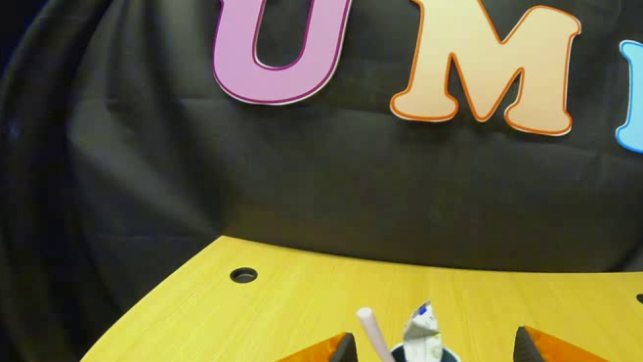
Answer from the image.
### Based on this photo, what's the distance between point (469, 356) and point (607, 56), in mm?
It's about 679mm.

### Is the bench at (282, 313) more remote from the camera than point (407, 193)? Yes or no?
no

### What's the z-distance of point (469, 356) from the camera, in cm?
Looks like 31.4cm.

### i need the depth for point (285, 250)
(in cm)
I'd estimate 63.2cm.

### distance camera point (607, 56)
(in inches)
I'd estimate 15.0in.

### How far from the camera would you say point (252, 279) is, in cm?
Depth: 52.8cm.

